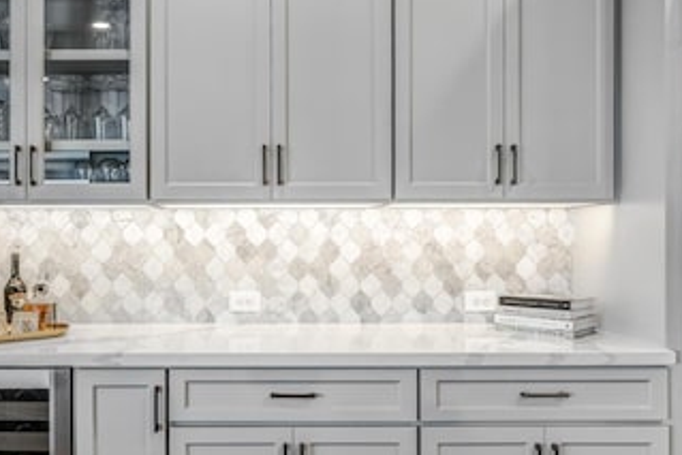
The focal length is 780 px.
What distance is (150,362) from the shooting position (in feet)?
8.11

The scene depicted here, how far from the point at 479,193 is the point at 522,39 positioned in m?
0.58

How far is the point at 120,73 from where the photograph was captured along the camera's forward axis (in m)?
2.86

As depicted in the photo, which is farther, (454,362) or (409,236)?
(409,236)

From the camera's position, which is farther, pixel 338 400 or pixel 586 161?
pixel 586 161

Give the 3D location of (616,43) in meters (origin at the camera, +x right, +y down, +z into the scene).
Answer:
(0.99, -0.67, 3.06)

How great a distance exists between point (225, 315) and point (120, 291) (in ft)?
1.48

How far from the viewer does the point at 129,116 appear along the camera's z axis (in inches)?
112

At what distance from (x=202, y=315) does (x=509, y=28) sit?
1630 millimetres

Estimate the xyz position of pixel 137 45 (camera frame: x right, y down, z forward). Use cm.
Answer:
(-75, -67, 282)

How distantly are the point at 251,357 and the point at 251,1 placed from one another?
131 centimetres

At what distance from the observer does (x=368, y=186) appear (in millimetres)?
2930

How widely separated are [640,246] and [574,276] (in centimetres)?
55

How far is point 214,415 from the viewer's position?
251cm

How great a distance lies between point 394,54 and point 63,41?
1.23 meters

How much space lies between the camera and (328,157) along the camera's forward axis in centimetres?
291

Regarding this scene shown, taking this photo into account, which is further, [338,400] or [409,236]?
[409,236]

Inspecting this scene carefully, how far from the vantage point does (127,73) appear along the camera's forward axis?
2859 millimetres

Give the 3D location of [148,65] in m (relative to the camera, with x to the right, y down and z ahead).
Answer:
(-0.71, -0.60, 2.84)

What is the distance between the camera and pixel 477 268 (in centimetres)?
337

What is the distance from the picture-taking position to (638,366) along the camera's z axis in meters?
2.68
